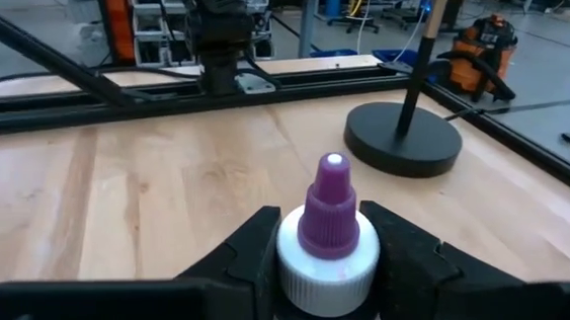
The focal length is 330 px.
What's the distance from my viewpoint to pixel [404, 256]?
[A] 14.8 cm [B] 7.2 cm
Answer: [B]
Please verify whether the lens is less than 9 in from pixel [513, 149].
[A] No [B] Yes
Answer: [A]
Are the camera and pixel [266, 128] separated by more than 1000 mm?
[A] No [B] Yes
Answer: [A]
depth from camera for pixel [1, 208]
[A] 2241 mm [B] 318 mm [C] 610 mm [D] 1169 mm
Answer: [B]
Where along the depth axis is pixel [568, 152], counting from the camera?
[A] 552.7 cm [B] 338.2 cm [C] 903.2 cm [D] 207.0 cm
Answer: [D]
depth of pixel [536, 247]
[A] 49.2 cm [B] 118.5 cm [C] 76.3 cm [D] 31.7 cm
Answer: [D]
